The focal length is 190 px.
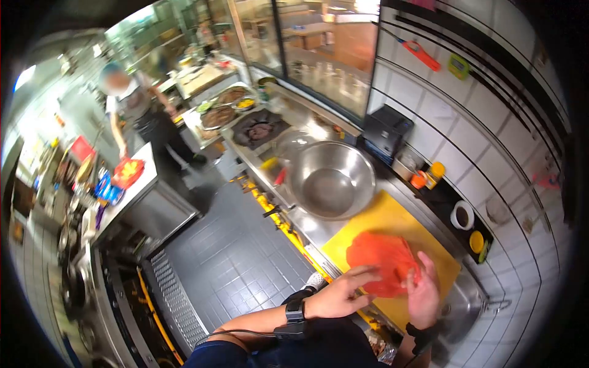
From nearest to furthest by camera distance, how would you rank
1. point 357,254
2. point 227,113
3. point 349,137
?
point 357,254, point 349,137, point 227,113

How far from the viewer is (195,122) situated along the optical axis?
1.42 metres

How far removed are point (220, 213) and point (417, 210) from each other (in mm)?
1500

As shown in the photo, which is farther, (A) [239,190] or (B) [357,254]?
(A) [239,190]

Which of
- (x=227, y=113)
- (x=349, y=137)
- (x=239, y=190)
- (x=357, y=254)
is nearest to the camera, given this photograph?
(x=357, y=254)

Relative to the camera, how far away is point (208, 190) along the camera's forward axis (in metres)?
1.77

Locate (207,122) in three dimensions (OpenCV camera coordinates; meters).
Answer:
(-0.601, -0.425, 1.247)

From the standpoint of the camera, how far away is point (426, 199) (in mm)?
612

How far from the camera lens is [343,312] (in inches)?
10.57

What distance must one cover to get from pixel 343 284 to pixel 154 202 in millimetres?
1355

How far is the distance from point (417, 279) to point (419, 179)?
41.8 cm

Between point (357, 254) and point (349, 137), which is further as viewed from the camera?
point (349, 137)

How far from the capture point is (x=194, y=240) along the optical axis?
1.50 meters

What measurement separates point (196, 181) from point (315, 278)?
1712 mm

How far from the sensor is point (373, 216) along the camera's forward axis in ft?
2.38

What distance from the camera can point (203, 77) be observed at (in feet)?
5.75

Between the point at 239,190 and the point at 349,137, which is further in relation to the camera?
the point at 239,190

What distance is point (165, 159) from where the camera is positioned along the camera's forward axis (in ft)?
5.56

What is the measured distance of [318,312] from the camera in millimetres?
282

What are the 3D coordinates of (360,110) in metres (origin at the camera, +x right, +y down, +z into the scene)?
(0.365, -0.365, 0.879)

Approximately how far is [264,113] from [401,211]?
100.0cm

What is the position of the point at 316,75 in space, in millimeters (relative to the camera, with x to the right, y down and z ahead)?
(162, -629, 1000)

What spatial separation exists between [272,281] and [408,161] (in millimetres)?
1249
